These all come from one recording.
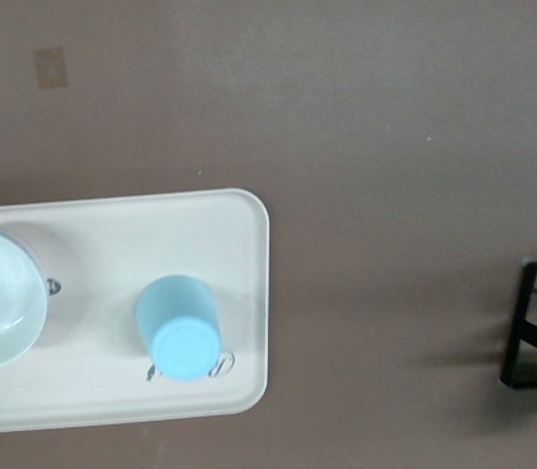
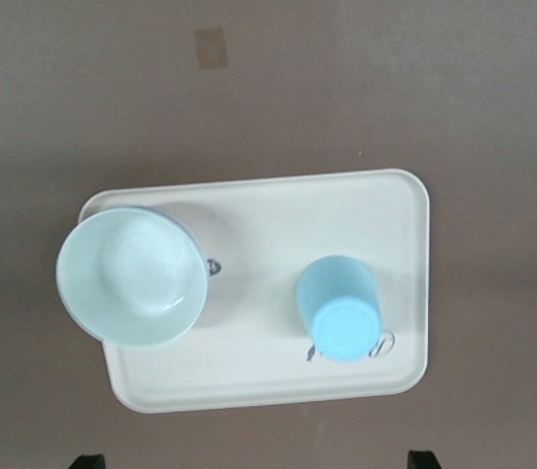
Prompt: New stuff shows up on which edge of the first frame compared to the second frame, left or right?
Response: right

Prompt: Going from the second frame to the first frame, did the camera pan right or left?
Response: right

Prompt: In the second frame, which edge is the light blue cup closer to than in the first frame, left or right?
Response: right

